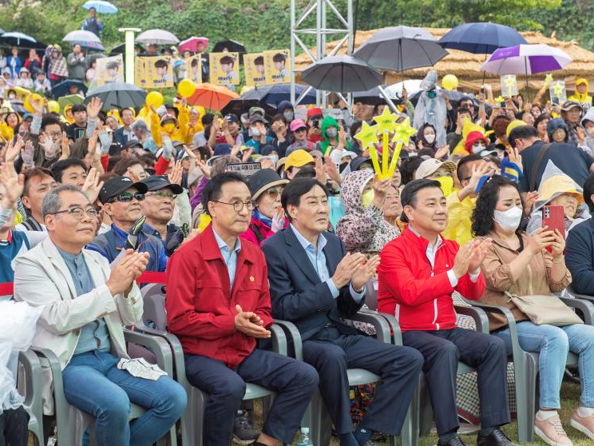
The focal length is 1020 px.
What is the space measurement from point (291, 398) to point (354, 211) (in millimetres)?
1788

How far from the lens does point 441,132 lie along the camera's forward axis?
41.5ft

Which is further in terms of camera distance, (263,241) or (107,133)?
(107,133)

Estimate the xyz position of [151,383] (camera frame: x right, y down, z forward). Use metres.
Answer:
(-0.65, 0.71, 4.53)

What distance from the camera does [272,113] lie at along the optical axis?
54.2 feet

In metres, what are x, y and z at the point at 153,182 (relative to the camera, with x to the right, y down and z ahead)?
(-0.82, -0.23, 5.81)

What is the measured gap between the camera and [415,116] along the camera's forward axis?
12996mm

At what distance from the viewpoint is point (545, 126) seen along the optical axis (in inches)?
426

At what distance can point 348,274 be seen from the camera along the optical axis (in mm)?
5039

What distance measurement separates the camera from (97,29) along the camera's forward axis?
101 feet

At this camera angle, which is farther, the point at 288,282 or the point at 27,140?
the point at 27,140

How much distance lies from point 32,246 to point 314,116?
27.2 feet

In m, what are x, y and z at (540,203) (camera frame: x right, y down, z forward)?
(1.55, -0.12, 6.51)

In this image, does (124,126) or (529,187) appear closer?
(529,187)

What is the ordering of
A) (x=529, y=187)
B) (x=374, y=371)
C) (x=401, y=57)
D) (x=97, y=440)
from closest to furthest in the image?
(x=97, y=440) → (x=374, y=371) → (x=529, y=187) → (x=401, y=57)

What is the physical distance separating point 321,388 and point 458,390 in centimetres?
118

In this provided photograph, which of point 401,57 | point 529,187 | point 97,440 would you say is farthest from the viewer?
point 401,57

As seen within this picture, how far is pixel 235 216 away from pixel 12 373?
140cm

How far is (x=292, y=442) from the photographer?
16.7 feet

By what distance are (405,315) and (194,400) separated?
4.52ft

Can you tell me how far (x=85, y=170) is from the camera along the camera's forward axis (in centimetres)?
689

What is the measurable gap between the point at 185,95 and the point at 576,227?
385 inches

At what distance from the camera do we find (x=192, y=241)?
507cm
